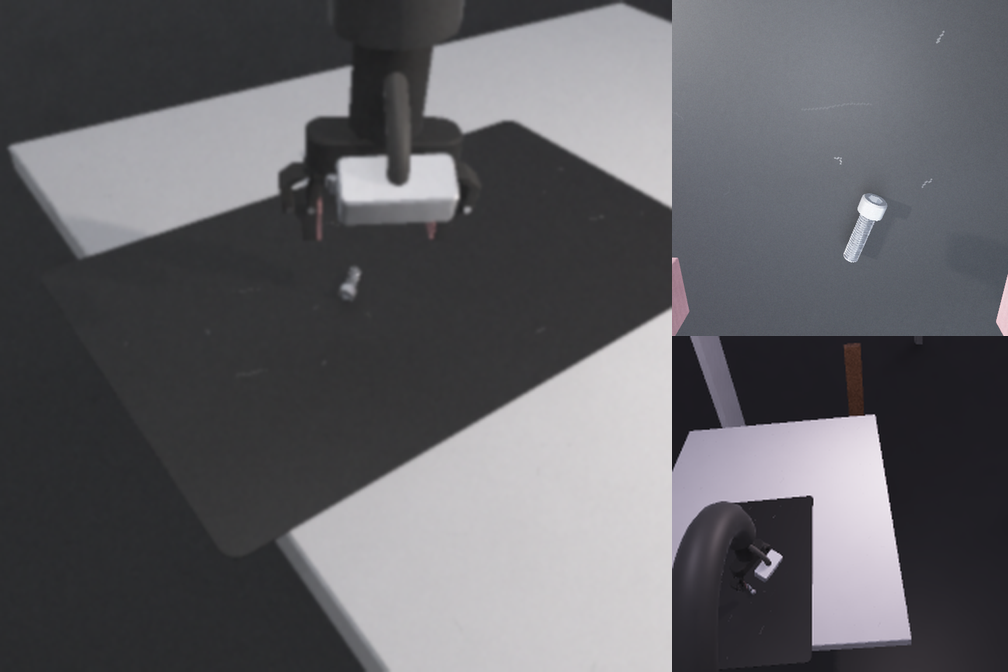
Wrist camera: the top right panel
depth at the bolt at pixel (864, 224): 147 mm
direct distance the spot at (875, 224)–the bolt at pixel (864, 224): 13 mm
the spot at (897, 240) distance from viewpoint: 162 mm
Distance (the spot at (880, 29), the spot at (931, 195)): 78 mm
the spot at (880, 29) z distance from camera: 125 mm
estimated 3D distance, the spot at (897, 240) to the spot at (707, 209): 98 mm
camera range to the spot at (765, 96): 135 mm
